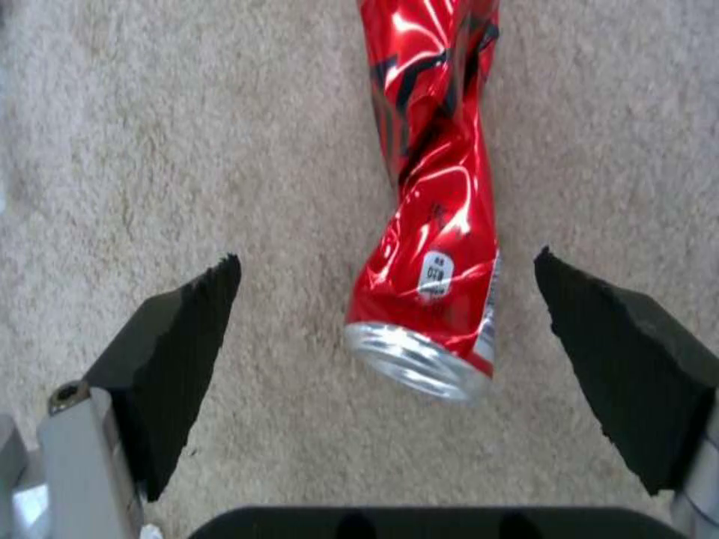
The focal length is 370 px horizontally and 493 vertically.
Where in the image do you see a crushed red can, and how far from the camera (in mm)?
[431,225], 125 mm

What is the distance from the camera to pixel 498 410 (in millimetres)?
158

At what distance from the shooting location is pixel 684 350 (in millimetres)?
74

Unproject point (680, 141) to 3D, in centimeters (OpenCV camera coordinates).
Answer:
(11.9, -3.6, 13.4)

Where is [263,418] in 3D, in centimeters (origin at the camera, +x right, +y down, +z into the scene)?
(-5.1, 5.9, 19.4)

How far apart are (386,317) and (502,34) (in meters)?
0.104

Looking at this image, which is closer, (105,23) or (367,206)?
(367,206)

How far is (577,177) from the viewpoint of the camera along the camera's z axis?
0.475ft

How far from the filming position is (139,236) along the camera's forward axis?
8.61 inches

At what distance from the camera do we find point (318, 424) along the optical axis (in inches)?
7.24

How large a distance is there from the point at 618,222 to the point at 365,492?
0.141 metres

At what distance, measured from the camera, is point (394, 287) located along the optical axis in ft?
0.413

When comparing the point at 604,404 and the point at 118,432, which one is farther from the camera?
the point at 604,404

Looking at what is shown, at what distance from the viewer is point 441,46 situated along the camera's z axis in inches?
4.53

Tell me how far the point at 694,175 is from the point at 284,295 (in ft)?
0.574

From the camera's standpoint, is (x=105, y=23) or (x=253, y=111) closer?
(x=253, y=111)

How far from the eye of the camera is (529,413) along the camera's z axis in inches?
6.06

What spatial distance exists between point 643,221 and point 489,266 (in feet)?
0.229
